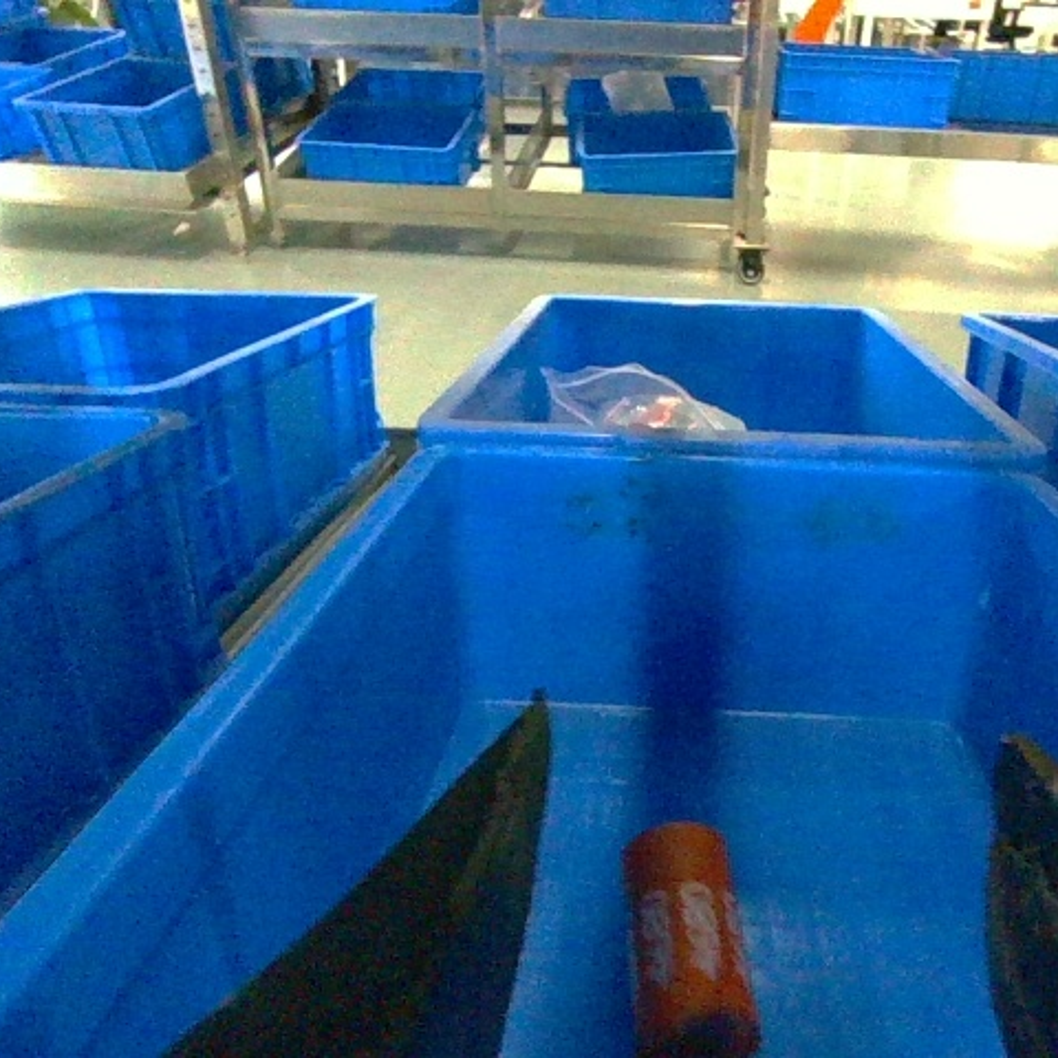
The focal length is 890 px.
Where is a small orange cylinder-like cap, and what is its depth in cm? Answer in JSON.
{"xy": [688, 937], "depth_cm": 33.6}
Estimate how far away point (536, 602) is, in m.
0.489
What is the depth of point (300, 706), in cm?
28.2
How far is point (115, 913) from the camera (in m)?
0.187
